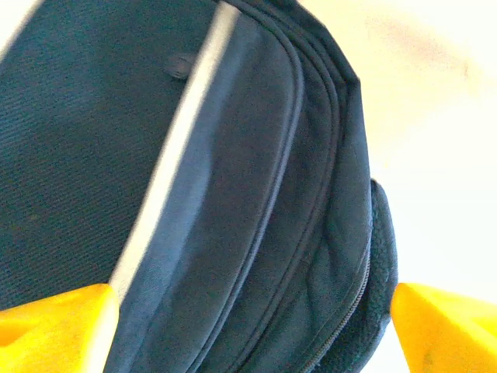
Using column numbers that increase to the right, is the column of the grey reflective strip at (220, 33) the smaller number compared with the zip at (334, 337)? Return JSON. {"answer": "yes"}
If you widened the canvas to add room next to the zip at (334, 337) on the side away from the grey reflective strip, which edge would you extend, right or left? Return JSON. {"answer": "right"}
